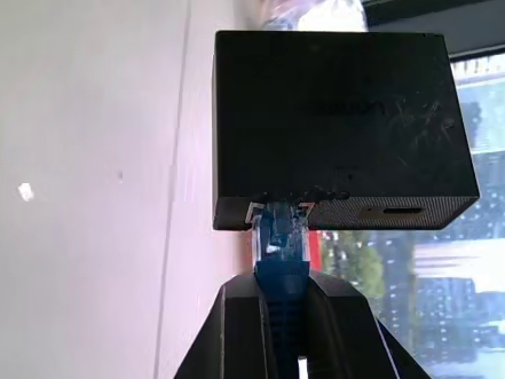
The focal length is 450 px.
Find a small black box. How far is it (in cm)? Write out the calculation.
Pixel: (342, 124)
Opposite edges: (214, 130), (464, 130)
Span in the image = 464 - 214 = 250 px
Real span ≈ 5.5 cm
Depth = focal length * real span / span in the image = 450 * 5.5 / 250 = 9.9 cm
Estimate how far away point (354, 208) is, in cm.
9.8
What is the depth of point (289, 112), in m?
0.10
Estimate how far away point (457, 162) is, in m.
0.10
